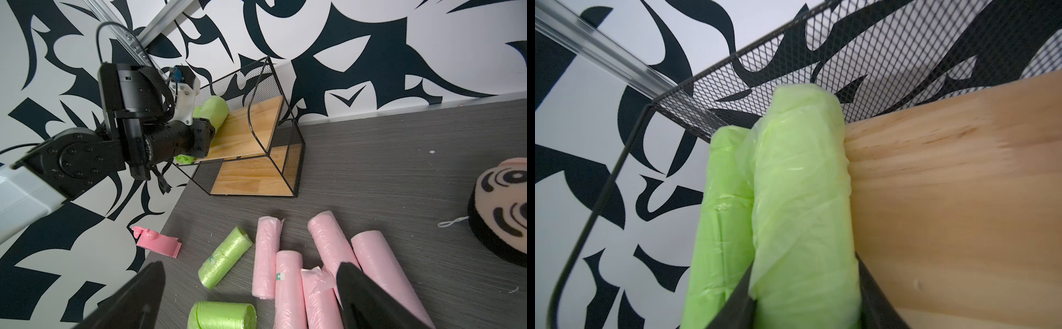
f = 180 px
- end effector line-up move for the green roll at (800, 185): 1 millimetre to the left / 42 millimetres up
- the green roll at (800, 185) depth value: 79 millimetres
